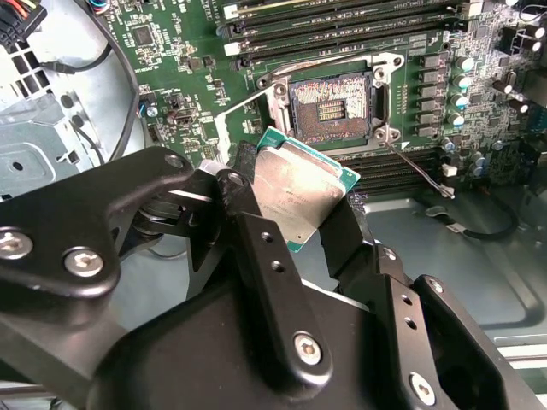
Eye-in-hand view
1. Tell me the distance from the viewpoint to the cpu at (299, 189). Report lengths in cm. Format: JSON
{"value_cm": 14.5}
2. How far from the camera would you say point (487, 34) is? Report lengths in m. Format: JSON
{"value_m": 0.222}
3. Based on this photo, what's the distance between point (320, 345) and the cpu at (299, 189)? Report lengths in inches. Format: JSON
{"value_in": 3.4}
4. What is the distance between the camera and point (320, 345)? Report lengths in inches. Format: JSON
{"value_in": 2.6}
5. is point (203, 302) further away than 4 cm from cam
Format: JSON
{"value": true}
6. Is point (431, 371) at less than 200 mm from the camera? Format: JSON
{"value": true}
